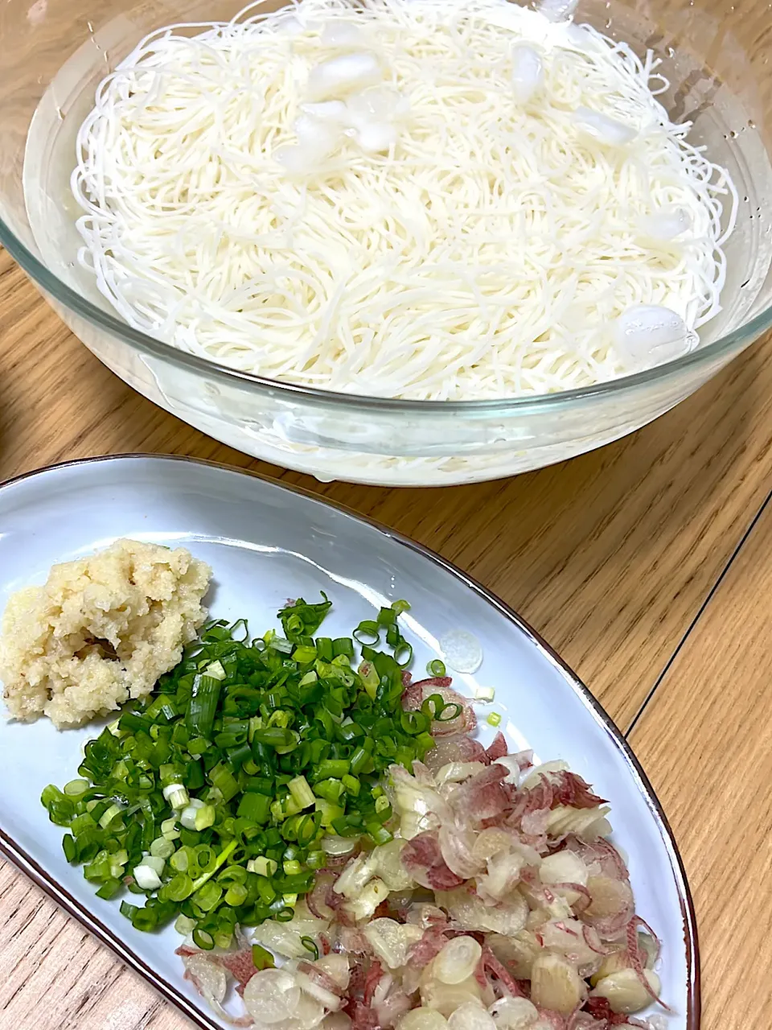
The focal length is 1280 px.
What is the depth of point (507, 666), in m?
0.331
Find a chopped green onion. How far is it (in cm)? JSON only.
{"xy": [245, 772], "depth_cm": 31.0}
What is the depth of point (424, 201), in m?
0.363
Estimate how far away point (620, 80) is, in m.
0.404
